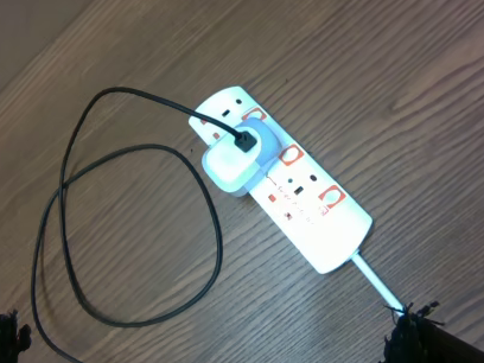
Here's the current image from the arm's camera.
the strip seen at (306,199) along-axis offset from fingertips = 0.239 metres
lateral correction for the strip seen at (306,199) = right
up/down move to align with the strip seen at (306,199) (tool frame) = 0.078 metres down
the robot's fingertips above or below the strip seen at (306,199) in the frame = below
